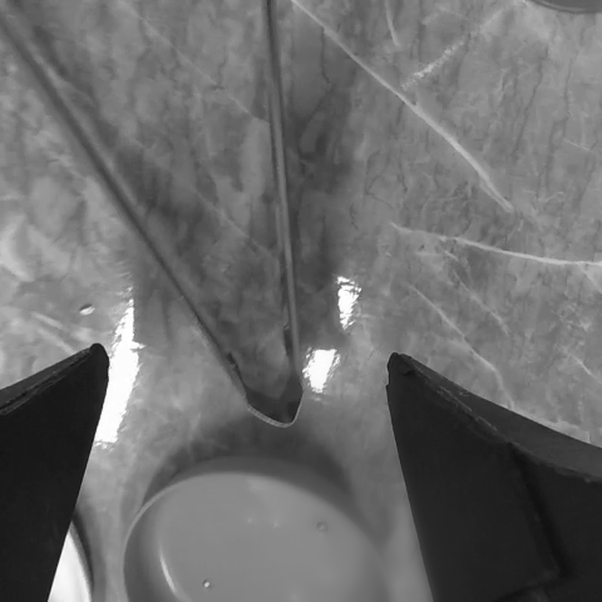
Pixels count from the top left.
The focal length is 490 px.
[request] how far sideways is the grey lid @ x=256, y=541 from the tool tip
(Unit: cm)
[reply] 0.2 cm to the right
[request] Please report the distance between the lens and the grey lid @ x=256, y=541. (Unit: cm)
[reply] Approximately 21.5 cm
